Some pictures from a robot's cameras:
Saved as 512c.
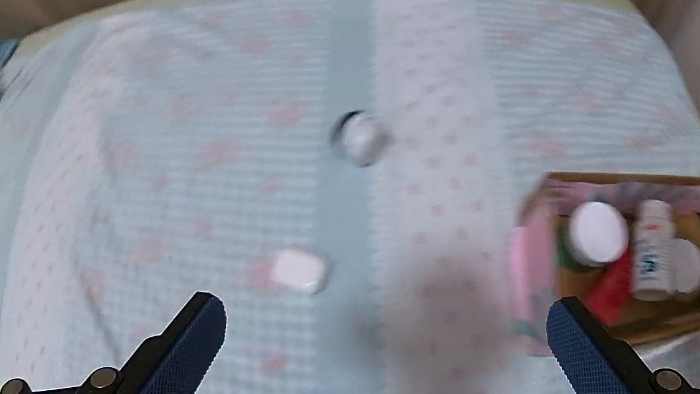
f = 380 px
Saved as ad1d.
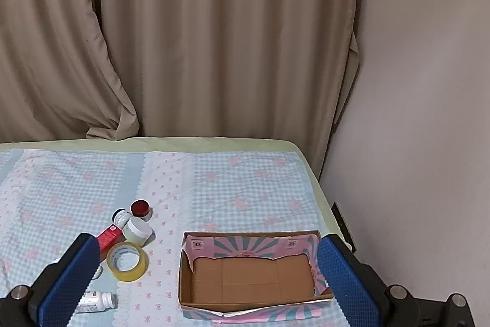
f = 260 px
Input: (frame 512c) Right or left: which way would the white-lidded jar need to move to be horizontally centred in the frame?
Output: left
